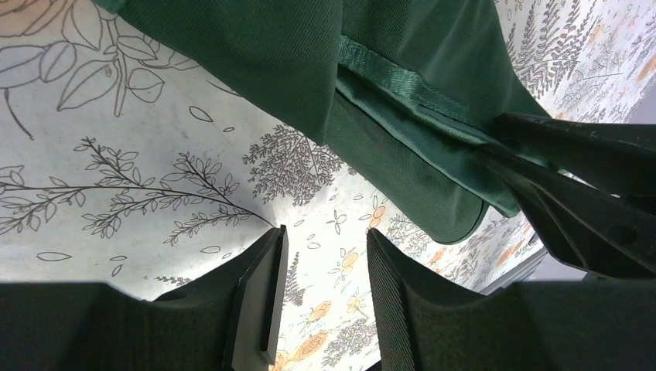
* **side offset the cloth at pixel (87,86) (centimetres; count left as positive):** +6.0
